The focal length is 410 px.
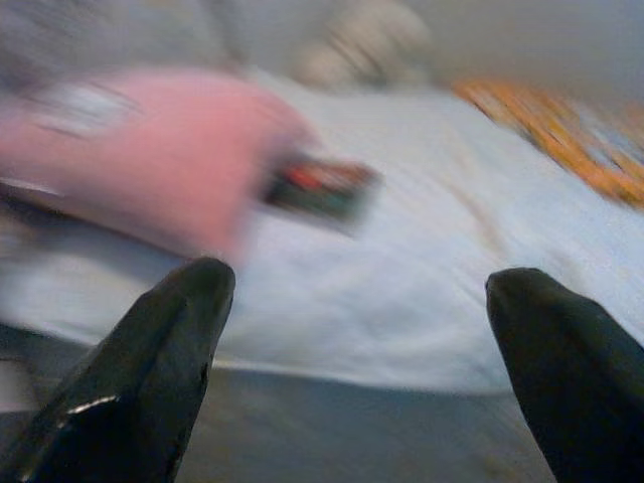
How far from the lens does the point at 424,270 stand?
1.525 ft

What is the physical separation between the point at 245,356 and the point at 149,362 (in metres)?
0.379

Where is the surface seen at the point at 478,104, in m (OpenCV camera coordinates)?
(0.484, -0.436, 1.299)

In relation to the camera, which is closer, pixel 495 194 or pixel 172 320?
pixel 172 320

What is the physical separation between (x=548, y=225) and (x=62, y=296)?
613 millimetres

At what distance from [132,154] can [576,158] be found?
848 mm

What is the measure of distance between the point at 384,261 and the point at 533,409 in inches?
15.31

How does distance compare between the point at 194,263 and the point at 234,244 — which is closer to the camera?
the point at 194,263

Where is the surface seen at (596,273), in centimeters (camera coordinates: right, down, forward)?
(33.2, 4.0, 50.1)

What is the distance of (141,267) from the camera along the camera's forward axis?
1.382 feet

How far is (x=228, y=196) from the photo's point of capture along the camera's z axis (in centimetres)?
42.0

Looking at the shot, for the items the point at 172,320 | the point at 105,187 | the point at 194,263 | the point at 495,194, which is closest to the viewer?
the point at 172,320

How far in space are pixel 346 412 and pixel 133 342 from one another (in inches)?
17.22

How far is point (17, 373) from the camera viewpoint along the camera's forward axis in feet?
1.269

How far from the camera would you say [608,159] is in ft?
2.901

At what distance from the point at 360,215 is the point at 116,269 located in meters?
0.293

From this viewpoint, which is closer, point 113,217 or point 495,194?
point 113,217

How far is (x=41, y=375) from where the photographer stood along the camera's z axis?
1.317 ft

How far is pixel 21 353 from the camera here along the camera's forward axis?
0.396m

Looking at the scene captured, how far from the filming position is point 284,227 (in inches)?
19.23

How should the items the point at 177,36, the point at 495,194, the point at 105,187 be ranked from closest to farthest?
the point at 105,187, the point at 495,194, the point at 177,36

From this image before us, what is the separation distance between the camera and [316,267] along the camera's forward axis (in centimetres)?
45.2

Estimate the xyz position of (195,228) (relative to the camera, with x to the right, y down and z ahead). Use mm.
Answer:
(-126, -12, 396)
